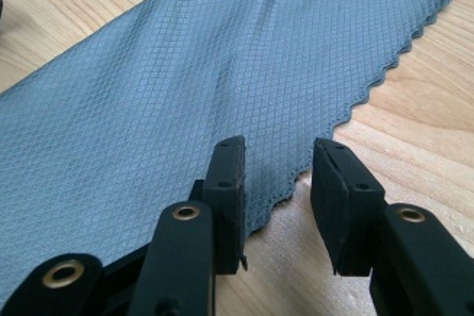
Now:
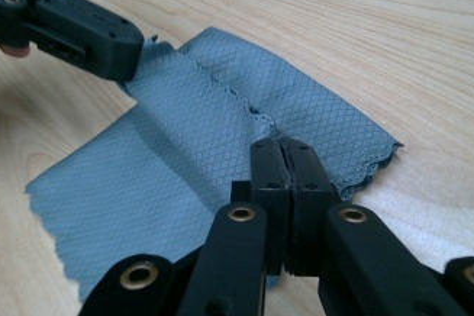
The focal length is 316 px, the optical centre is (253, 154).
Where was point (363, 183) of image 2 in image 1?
[362, 101]
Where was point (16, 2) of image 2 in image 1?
out of view
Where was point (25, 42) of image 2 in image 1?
moved
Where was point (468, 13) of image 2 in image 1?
out of view
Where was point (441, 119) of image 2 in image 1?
[428, 57]
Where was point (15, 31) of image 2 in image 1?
moved
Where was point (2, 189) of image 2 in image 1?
out of view
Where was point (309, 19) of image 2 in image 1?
out of view
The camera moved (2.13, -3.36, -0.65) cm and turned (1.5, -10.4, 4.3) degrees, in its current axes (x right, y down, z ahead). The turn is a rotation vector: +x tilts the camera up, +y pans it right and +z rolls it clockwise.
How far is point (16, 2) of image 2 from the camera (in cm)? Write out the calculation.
Match in image 1: out of view, so can't triangulate
Depth ≈ 11.8 cm
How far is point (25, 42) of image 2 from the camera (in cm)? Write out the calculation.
Match in image 1: it moved, so can't triangulate
Depth ≈ 12.6 cm
